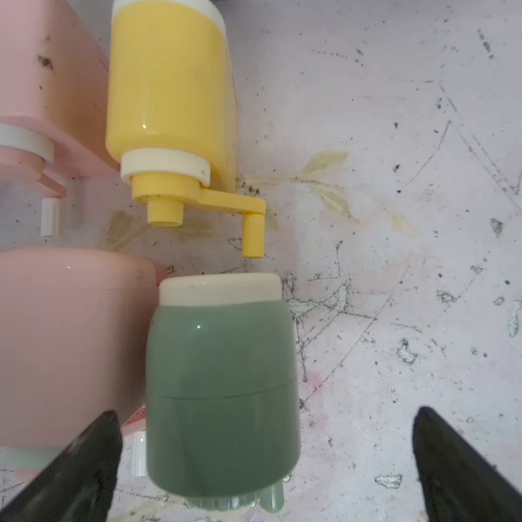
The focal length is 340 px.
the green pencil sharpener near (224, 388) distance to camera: 108mm.
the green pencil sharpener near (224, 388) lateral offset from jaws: 14mm to the left.
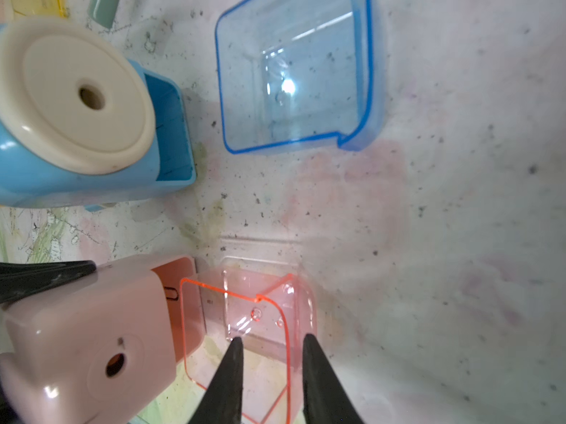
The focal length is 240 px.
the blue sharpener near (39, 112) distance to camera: 73mm.
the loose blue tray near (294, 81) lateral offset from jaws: 10mm to the right.
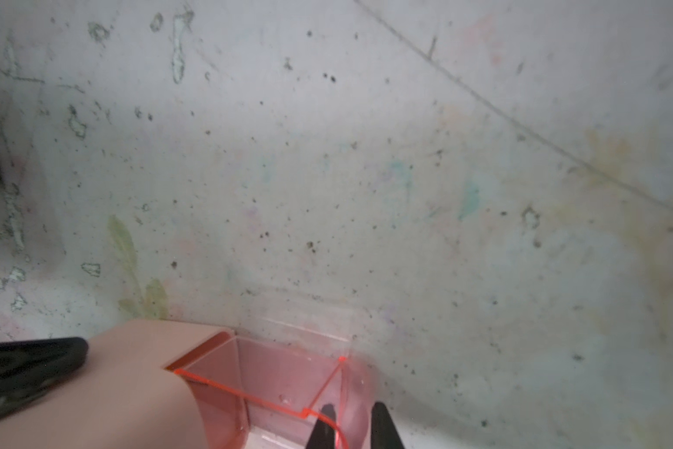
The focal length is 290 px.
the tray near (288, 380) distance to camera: 118mm.
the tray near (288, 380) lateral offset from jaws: 25mm to the left.
